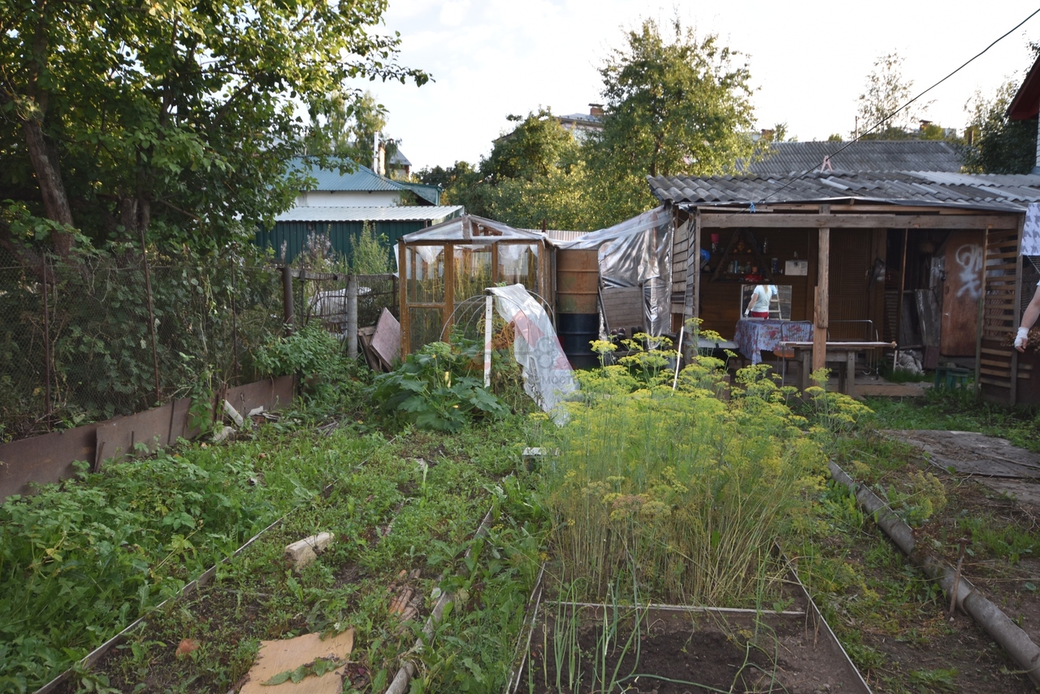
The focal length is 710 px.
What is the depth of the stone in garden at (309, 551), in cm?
404.7
